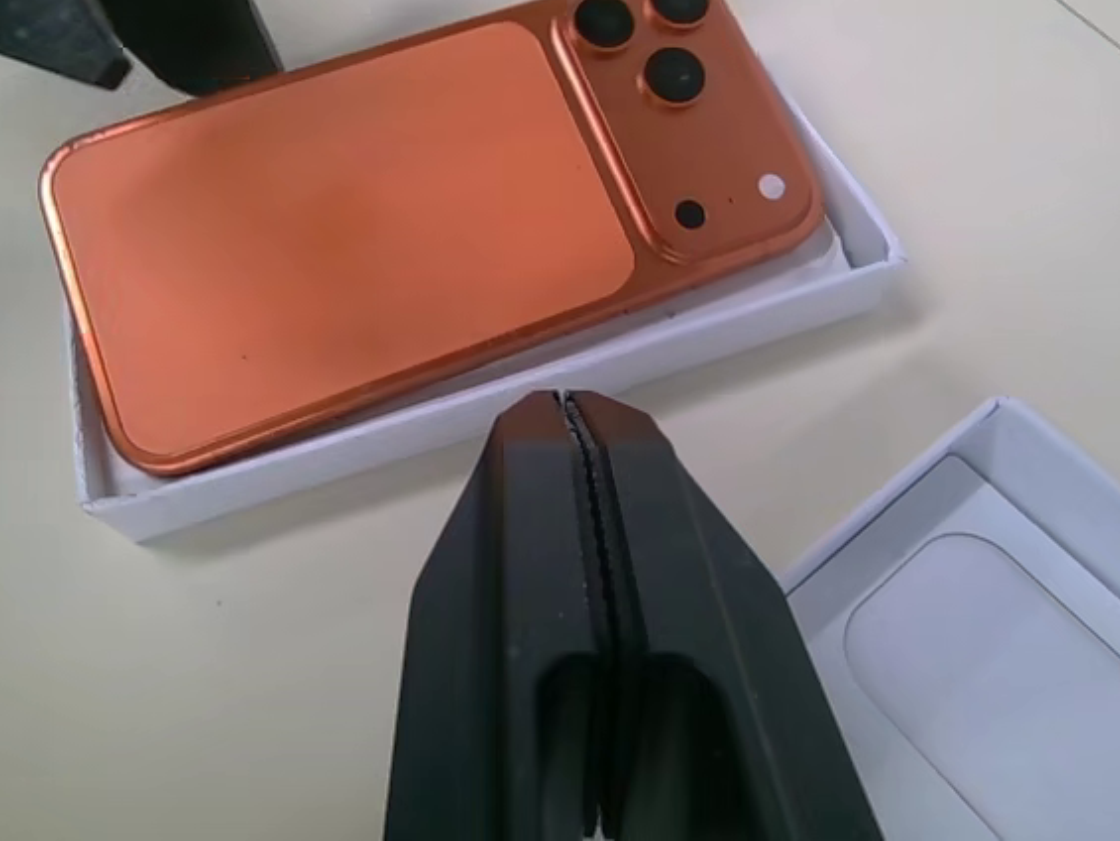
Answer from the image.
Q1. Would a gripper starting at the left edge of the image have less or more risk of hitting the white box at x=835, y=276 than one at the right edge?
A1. less

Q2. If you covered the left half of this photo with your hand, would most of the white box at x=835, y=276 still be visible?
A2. yes

